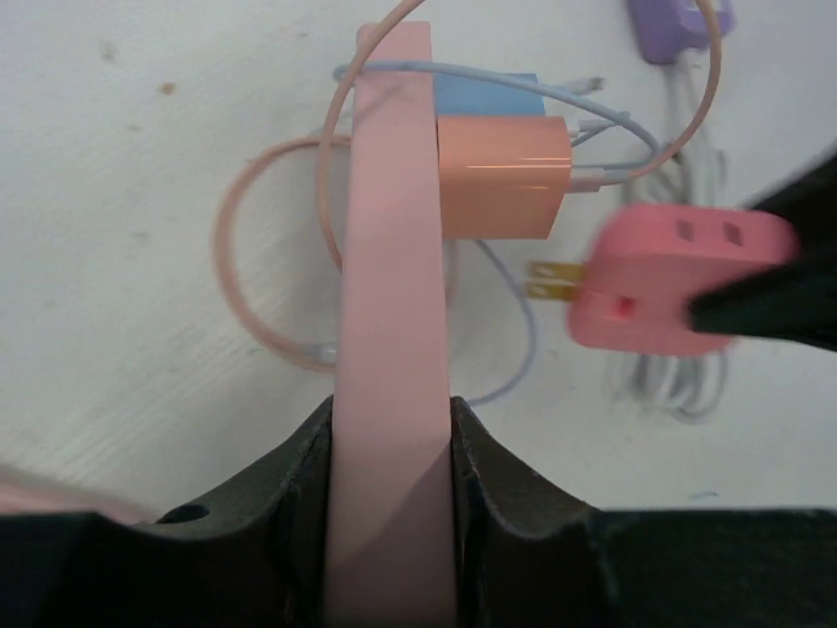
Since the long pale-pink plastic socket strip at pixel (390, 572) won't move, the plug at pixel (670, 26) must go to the left in the image to meet it.
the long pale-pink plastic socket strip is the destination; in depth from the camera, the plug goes closer
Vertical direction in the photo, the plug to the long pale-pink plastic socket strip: down.
